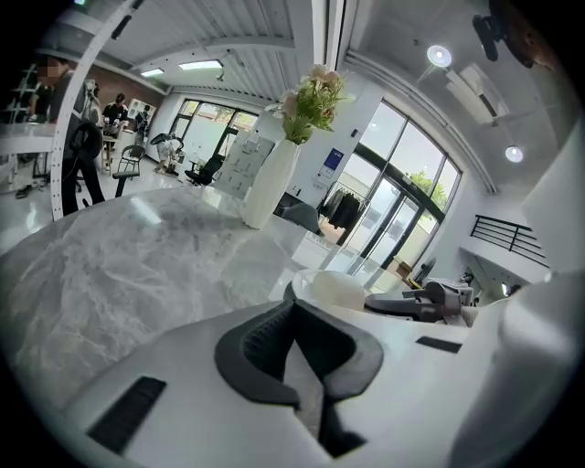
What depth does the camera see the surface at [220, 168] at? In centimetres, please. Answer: 275.1 centimetres or so.
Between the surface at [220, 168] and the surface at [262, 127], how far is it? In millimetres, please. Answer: Around 1415 millimetres, point to point.
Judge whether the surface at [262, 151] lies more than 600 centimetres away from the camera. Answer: no
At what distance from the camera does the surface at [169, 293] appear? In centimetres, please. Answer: I'd estimate 9.3 centimetres.
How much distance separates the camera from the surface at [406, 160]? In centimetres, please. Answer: It's about 280.8 centimetres away.
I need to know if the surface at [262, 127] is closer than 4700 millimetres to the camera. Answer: yes
